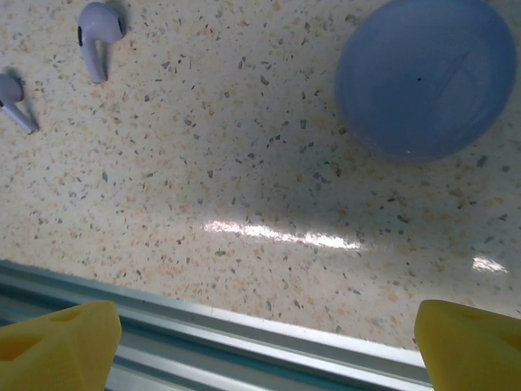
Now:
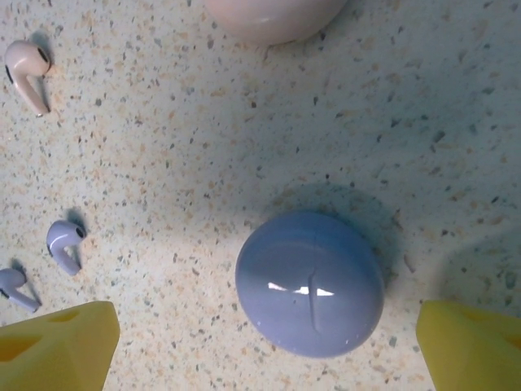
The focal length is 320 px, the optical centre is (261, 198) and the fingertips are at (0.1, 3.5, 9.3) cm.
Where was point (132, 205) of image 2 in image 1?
out of view
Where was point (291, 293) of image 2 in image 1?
[417, 69]
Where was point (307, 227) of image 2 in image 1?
out of view
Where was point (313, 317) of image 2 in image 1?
[436, 100]
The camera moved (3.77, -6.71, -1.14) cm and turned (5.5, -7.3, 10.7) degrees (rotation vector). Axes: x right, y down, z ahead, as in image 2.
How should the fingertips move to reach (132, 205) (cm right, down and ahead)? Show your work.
In image 1: out of view, so can't triangulate
Depth: about 14.7 cm
Right of the camera = (x - centre x) * depth / focal length = (132 - 261) * 14.7 / 320 = -5.9 cm
Down from the camera = (y - centre y) * depth / focal length = (205 - 198) * 14.7 / 320 = 0.3 cm
From the fingertips = (right, down, depth) - fingertips = (-5.9, 0.3, 14.7) - (0.1, 3.5, 9.3) = (-6.0, -3.2, 5.4) cm
Is that point where the fingertips would close? no
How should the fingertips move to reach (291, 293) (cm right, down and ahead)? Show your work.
In image 1: (417, 69)
Lens distortion: small
With the camera's turn undone = (417, 69) rotated by (-5.5, 7.3, -10.7) degrees = (438, 65)
Shift in y = 65 - 293 = -228 px
Pixels from centre = 65 - 198 = -133 px
Depth = (focal length * move down - pixels from centre * move ahead) / shift = (320 * (-6.71) - (-133) * (-1.14)) / (-228) = (-2147.2 - 151.62) / (-228) = -2298.82 / (-228) = 10.1 cm
Right of the camera = (x - centre x) * depth / focal length = (291 - 261) * 10.1 / 320 = 0.9 cm
Down from the camera = (y - centre y) * depth / focal length = (293 - 198) * 10.1 / 320 = 3.0 cm
From the fingertips = (right, down, depth) - fingertips = (0.9, 3.0, 10.1) - (0.1, 3.5, 9.3) = (0.8, -0.5, 0.8) cm
Is that point where the fingertips would close? maybe
